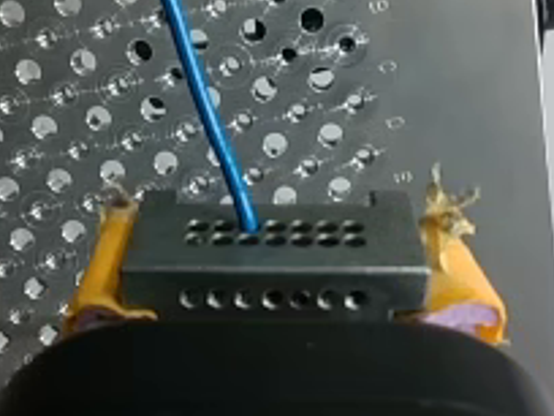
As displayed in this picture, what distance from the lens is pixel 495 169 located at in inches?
11.34

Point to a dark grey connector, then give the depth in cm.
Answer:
(262, 262), 11.0 cm

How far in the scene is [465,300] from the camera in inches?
4.40

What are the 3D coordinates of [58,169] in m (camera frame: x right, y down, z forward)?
(-0.080, -0.014, 0.297)

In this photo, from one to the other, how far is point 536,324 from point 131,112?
0.554 feet

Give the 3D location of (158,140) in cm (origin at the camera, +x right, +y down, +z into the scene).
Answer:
(-4.3, -2.4, 29.1)

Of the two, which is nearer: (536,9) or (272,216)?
(272,216)

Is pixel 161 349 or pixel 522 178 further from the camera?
pixel 522 178

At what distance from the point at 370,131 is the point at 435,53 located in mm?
35

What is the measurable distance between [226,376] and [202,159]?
216 mm

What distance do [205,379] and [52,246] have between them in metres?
0.240

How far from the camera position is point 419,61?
10.90 inches

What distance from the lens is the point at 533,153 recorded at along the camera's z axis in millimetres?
285

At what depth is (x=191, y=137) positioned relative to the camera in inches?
11.46

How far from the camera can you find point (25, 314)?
0.320 m

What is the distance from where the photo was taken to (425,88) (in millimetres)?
280

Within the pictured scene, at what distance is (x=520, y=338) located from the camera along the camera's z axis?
12.17 inches

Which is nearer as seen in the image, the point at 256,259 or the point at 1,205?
the point at 256,259
